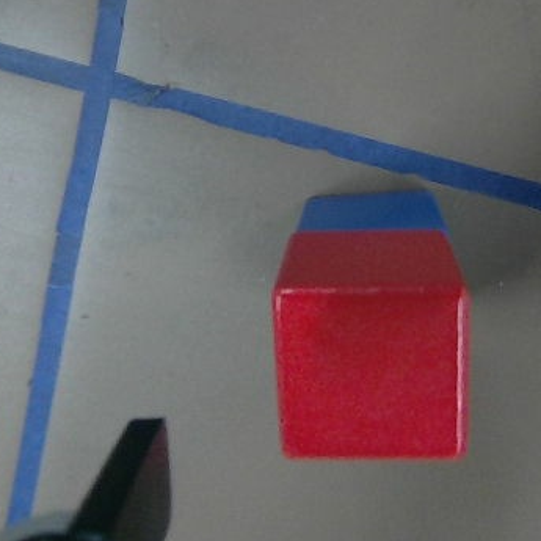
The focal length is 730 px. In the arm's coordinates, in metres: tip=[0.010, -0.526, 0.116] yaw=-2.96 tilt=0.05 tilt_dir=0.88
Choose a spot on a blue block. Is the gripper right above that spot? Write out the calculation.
Blue block: at (395, 210)
Going straight down, the gripper lands at: (381, 378)
Gap right in the image: about 0.007 m
Gap up in the image: about 0.029 m
Image right, in the arm's axes = (cos(yaw), sin(yaw)) = (cos(-2.96), sin(-2.96)) = (-0.984, -0.181)
Image up, in the arm's axes = (-sin(yaw), cos(yaw)) = (0.181, -0.984)
Move = gap right * image right + gap up * image up = 0.007 * (-0.984, -0.181) + 0.029 * (0.181, -0.984) = (-0.002, -0.030) m
Target = tip + move = (0.010, -0.526) + (-0.002, -0.030) = (0.008, -0.556) m
Distance to move = sqrt((-0.002)^2 + (-0.030)^2) = 0.030 m
Lined up (within 0.02 m)? 0.030 >= 0.02, so no
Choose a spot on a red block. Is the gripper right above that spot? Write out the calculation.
Red block: at (370, 301)
Going straight down, the gripper lands at: (381, 378)
Gap right in the image: about -0.002 m
Gap up in the image: about 0.021 m
Image right, in the arm's axes = (cos(yaw), sin(yaw)) = (cos(-2.96), sin(-2.96)) = (-0.984, -0.181)
Image up, in the arm's axes = (-sin(yaw), cos(yaw)) = (0.181, -0.984)
Move = gap right * image right + gap up * image up = -0.002 * (-0.984, -0.181) + 0.021 * (0.181, -0.984) = (0.006, -0.020) m
Target = tip + move = (0.010, -0.526) + (0.006, -0.020) = (0.016, -0.546) m
Distance to move = sqrt(0.006^2 + (-0.020)^2) = 0.021 m
Lined up (within 0.02 m)? 0.021 >= 0.02, so no
